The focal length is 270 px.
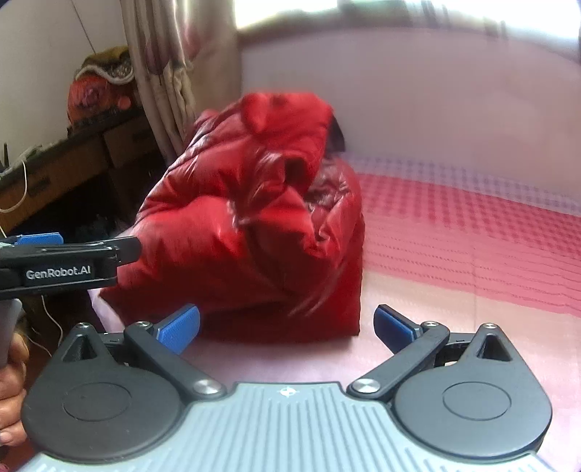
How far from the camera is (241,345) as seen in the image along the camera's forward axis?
253mm

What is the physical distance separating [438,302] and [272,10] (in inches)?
29.17

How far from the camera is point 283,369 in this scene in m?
0.226

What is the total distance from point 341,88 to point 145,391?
0.660 meters

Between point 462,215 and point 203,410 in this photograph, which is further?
point 462,215

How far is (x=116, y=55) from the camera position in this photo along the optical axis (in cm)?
69.2

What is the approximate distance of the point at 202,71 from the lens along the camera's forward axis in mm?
619

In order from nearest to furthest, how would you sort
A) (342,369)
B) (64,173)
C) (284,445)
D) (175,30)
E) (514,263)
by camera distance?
(284,445) → (342,369) → (514,263) → (175,30) → (64,173)

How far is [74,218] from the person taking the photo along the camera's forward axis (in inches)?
39.81

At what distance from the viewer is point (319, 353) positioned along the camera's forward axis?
23.5 cm

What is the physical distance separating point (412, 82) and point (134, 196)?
1.070 meters

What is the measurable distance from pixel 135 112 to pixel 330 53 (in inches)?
27.98

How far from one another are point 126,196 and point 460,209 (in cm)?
114.3

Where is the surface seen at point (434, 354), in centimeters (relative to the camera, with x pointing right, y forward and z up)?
(4.7, 7.1, -3.5)

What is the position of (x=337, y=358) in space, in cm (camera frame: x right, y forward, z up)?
(4.7, 22.6, -10.4)

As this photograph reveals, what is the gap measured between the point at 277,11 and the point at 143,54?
458mm

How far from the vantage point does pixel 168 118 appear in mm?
677

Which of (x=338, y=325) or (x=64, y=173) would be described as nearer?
(x=338, y=325)

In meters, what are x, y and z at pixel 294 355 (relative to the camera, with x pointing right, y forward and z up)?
(0.008, 0.238, -0.104)

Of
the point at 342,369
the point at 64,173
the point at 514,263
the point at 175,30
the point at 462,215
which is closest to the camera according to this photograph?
the point at 342,369

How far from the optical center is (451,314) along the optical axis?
238 millimetres

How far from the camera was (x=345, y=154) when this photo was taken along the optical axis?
0.657 metres

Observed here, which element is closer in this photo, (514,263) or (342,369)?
(342,369)
